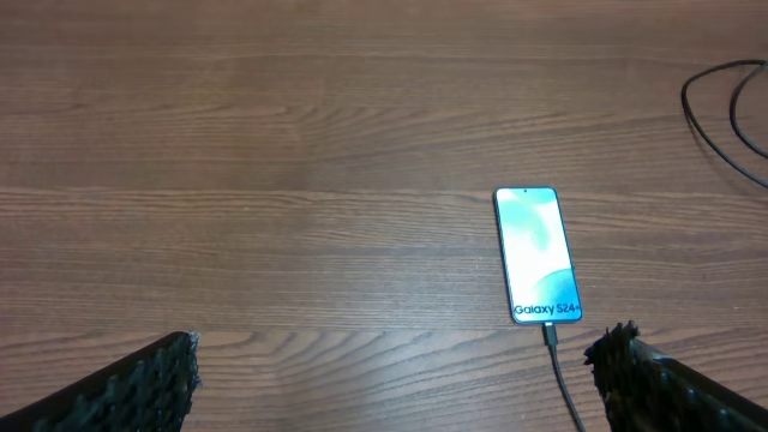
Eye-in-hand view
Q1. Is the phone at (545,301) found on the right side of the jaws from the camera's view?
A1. yes

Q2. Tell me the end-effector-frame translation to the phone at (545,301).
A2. right 17.3 cm / down 19.5 cm / forward 26.6 cm

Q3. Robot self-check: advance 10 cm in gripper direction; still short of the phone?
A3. yes

